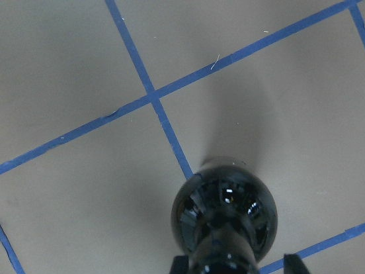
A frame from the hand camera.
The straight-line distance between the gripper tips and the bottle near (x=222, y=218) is 2.9 cm.
